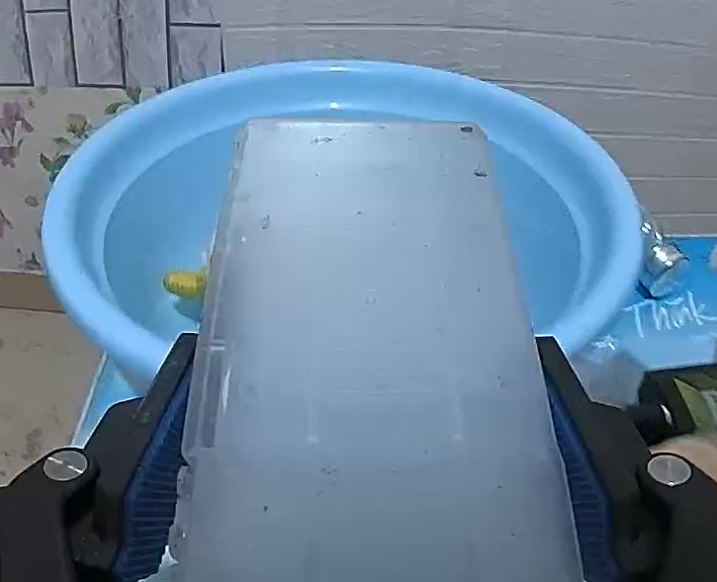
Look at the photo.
> Compared with pixel <370, 178>, is the blue basin located at <596, 179> closer to the camera? If something is missing from the image, reply "null".
no
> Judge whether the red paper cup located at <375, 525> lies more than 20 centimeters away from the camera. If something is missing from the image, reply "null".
null
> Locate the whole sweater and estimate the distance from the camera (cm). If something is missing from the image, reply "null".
null
